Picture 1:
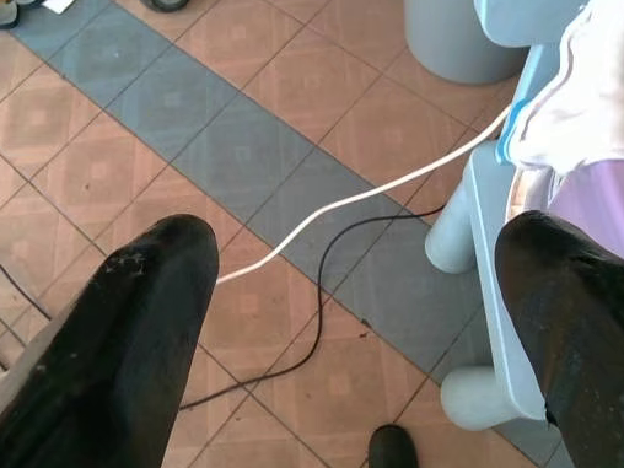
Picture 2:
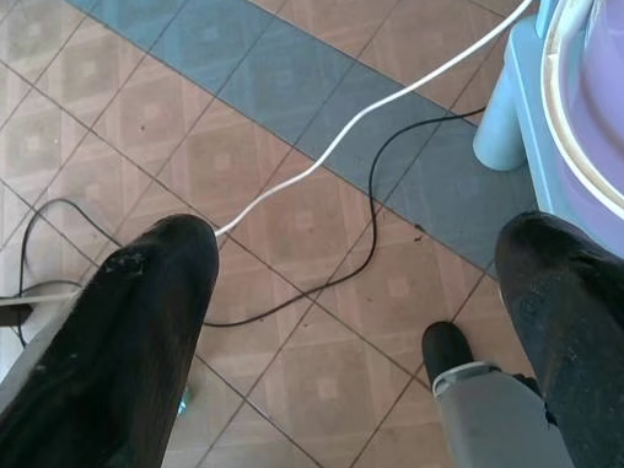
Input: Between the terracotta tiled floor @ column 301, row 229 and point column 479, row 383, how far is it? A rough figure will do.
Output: 0.53 meters
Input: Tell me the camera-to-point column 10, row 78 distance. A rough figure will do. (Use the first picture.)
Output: 1.02 meters
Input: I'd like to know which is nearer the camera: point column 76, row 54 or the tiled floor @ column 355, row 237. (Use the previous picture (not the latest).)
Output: the tiled floor @ column 355, row 237
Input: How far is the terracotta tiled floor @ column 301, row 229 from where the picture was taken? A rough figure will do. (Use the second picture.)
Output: 0.86 meters
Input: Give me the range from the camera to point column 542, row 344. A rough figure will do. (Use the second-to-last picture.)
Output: 0.08 meters
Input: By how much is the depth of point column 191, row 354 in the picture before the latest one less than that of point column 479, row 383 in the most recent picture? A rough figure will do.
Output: 0.27 meters
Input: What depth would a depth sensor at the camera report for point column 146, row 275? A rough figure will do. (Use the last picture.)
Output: 0.07 meters
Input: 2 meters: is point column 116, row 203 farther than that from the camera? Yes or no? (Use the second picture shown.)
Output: no
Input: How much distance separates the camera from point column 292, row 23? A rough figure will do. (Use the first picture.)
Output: 0.98 meters
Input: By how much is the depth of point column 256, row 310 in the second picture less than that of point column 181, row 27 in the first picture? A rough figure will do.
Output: 0.16 meters
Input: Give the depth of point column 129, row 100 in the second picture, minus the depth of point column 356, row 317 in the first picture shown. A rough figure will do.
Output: 0.19 meters
